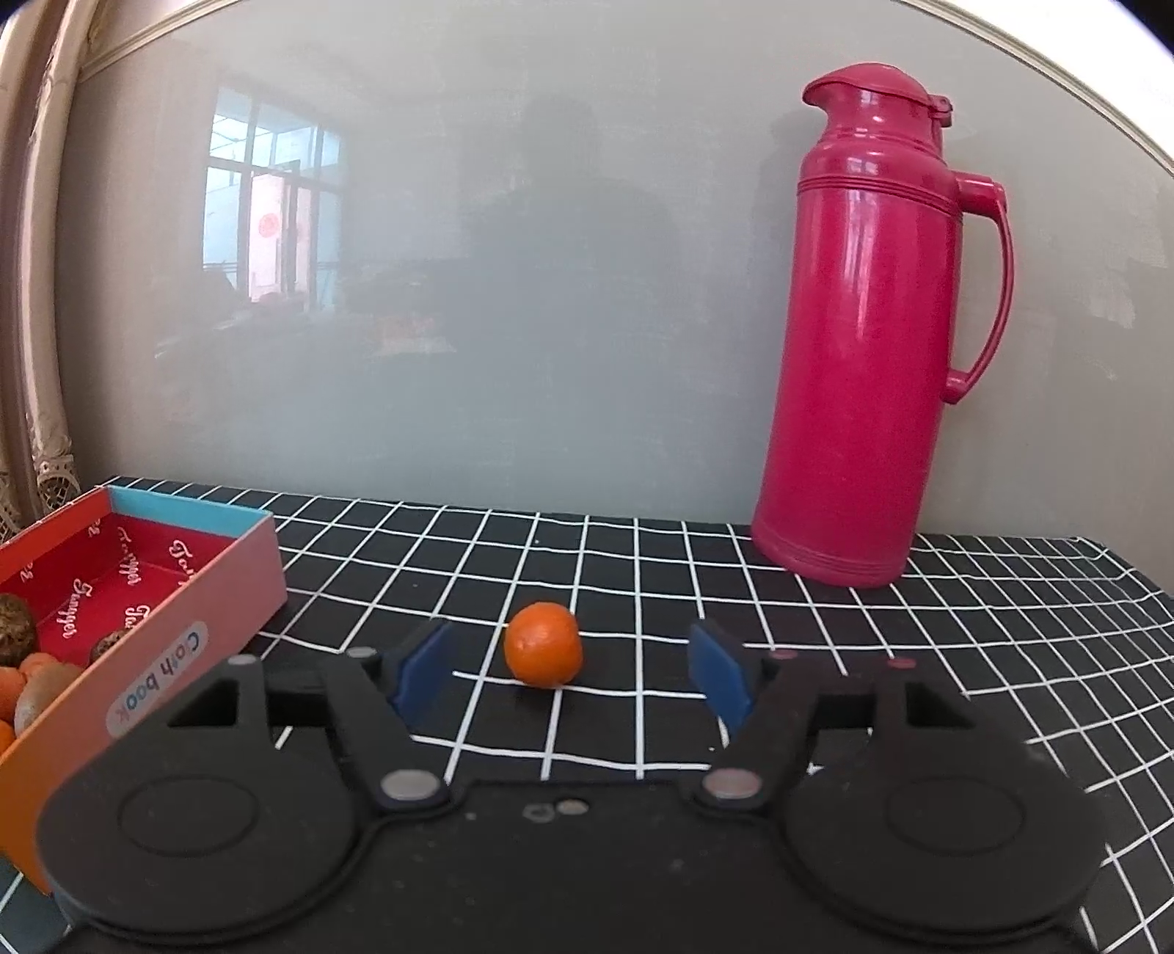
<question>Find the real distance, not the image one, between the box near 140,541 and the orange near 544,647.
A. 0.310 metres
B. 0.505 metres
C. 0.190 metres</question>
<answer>A</answer>
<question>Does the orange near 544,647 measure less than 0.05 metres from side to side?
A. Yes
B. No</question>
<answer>A</answer>
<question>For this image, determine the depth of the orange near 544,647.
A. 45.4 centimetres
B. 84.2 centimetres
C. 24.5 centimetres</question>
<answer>C</answer>
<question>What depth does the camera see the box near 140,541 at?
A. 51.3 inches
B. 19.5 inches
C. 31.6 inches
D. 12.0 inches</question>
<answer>D</answer>
